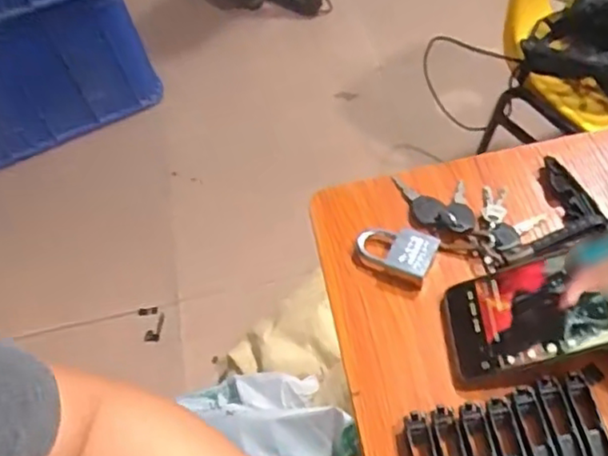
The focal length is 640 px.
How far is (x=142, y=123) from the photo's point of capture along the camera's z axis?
1508 mm

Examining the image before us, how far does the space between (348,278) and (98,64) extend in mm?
1088

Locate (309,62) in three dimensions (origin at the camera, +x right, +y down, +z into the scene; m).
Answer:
(0.019, -0.386, 1.520)

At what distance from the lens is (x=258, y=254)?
164.2cm

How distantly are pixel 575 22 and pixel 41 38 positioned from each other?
3.246 ft

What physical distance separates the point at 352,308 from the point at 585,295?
0.173 meters

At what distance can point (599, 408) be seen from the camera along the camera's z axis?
408 mm

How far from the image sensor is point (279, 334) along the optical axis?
1.030m

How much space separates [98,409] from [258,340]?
2.385 feet

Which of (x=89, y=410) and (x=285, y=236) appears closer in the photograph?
(x=89, y=410)

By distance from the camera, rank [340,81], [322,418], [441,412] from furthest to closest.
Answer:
[340,81] → [322,418] → [441,412]

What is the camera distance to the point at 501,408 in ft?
1.330

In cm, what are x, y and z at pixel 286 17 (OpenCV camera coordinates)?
(-3.6, -53.7, 167.6)

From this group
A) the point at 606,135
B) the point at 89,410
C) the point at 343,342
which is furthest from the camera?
the point at 606,135

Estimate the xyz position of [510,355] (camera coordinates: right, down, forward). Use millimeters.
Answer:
(140, 86, 413)

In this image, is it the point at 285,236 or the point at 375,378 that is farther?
the point at 285,236

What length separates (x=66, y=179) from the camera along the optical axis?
1520 mm

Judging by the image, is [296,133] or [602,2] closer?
[602,2]

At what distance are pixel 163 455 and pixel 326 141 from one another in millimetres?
1290

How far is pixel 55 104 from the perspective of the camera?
1.454 metres

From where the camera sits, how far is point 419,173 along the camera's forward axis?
55.3cm

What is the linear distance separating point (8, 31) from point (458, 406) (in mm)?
1180

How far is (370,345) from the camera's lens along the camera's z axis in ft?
1.547
